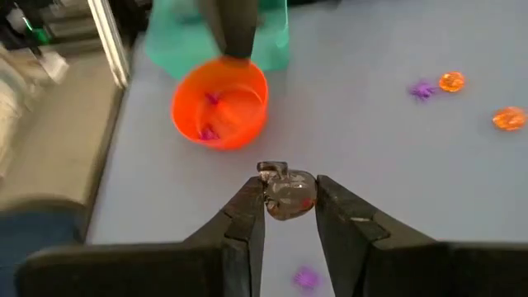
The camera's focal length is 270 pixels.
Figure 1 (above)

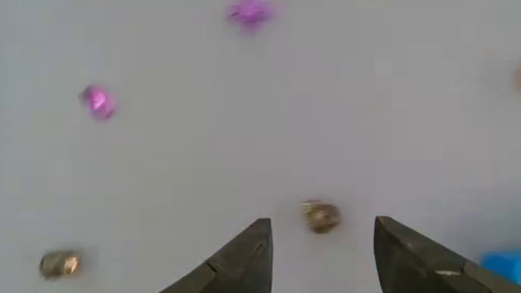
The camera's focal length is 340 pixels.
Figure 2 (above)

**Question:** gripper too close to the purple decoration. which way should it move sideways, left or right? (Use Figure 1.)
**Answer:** Left

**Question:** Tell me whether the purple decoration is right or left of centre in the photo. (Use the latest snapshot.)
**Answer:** Left

